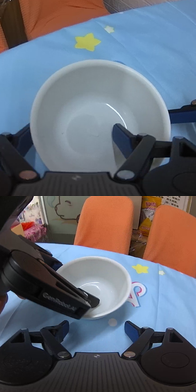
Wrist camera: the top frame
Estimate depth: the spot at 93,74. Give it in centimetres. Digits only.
13.4
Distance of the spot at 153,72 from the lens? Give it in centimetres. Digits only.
22.1
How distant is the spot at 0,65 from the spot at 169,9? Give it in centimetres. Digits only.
38.2
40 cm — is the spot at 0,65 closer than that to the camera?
Yes.
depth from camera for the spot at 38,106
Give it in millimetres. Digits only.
117
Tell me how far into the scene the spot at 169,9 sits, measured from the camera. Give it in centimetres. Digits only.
33.9
